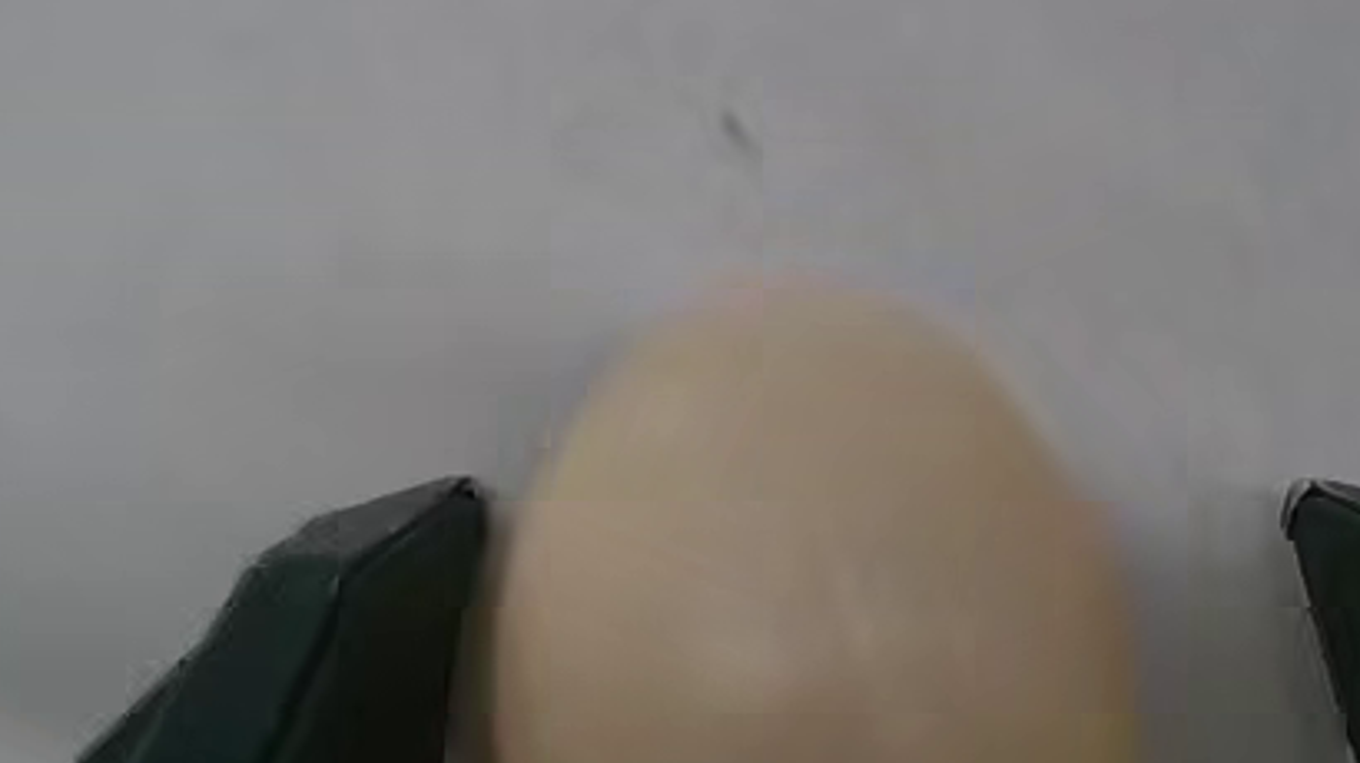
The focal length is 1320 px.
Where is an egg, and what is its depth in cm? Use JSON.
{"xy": [811, 661], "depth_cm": 7.5}
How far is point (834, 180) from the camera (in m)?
0.117
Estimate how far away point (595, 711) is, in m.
0.079
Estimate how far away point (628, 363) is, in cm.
11.1
